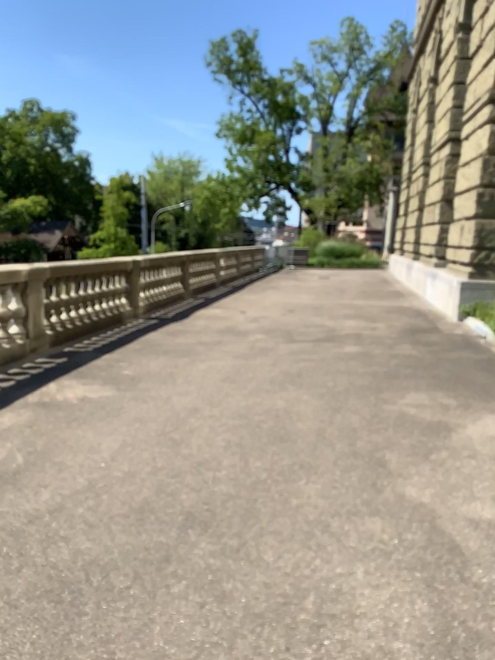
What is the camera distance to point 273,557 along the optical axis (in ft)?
8.09

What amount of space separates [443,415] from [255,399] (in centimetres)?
158

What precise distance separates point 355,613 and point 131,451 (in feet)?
6.39

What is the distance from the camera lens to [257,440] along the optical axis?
12.5ft

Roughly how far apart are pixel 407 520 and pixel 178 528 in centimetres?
118

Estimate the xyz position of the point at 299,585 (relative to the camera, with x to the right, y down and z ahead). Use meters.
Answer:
(0.22, 1.11, 2.28)

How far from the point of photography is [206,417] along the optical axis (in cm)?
434

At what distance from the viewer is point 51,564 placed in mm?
2396

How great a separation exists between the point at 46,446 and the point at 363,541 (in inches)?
88.2

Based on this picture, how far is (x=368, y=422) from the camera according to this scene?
4.13 metres

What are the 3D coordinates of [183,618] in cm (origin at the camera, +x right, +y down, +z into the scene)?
(-25, 115, 209)

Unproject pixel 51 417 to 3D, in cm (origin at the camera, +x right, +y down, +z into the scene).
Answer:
(-159, 77, 439)

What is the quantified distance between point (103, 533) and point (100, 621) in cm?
60

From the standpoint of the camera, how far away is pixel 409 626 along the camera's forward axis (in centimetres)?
204

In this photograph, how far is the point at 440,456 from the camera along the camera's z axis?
353 centimetres

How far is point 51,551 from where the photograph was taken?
2490 mm

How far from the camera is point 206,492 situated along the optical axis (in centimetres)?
305
